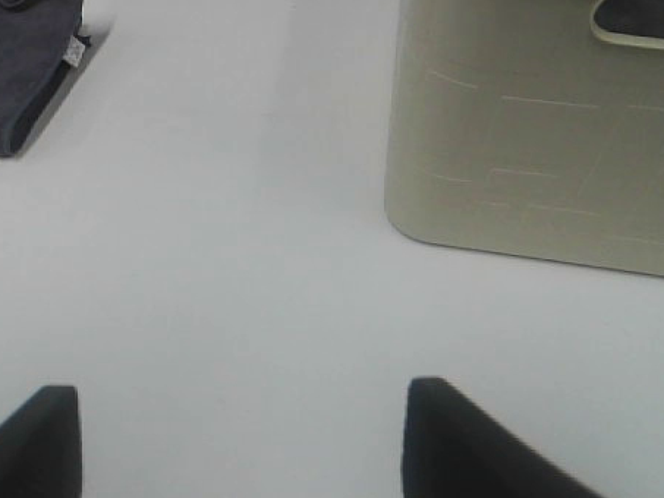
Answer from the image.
the beige basket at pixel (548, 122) lateral side vs the fingertips: right
forward reach from fingertips to the beige basket: 0.261 m
